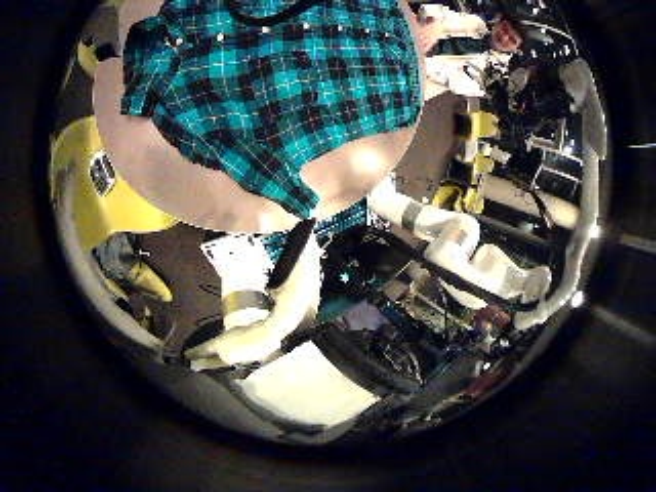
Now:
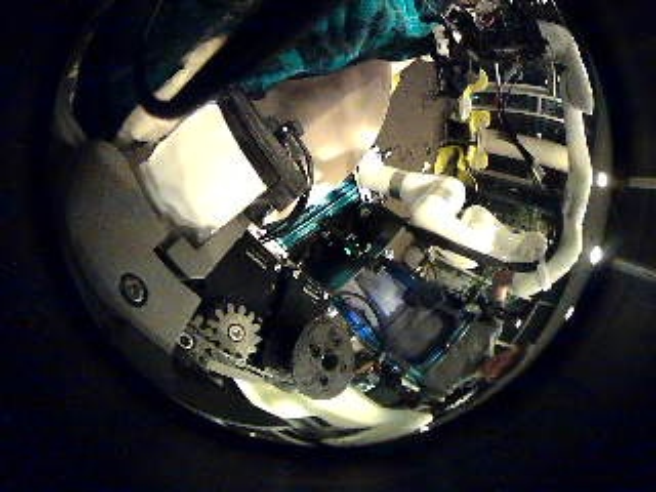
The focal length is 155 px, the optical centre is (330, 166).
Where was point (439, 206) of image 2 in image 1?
[454, 242]
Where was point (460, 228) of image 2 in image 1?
[471, 265]
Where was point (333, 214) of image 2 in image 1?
[334, 234]
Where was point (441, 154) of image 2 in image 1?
[440, 192]
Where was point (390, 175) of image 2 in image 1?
[405, 204]
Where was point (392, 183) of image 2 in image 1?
[406, 213]
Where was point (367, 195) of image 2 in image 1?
[374, 221]
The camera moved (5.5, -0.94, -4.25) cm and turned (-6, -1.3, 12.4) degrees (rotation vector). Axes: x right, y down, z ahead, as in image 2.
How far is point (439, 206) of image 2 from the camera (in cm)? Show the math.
Match in image 1: (454, 242)
Lens distortion: too large to triangulate
Estimated depth: about 29.7 cm
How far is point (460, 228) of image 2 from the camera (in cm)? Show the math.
Match in image 1: (471, 265)
Lens distortion: too large to triangulate
Estimated depth: about 28.1 cm
